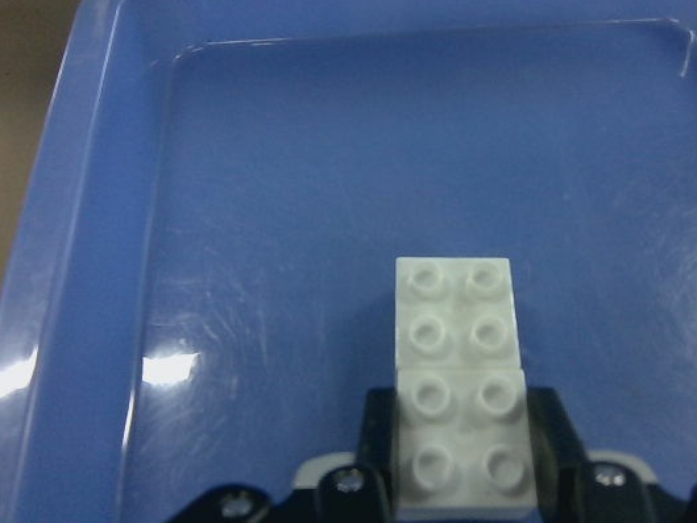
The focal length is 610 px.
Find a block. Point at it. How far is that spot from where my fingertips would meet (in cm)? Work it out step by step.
Where the fingertips would meet: at (462, 431), depth ≈ 16.0 cm
Block: at (456, 318), depth ≈ 15.9 cm
Ahead = object depth − fingertip depth = 15.9 − 16.0 = -0.1 cm
Right of the fingertips ≈ -0.2 cm
Down from the fingertips ≈ -3.0 cm
Distance = √(ahead² + right² + down²) = √((-0.1)² + (-0.2)² + (-3.0)²) = 3.0 cm
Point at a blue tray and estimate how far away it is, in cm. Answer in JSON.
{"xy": [600, 108], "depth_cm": 23.5}
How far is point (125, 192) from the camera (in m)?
0.192
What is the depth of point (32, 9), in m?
0.258
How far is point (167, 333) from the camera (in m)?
0.176
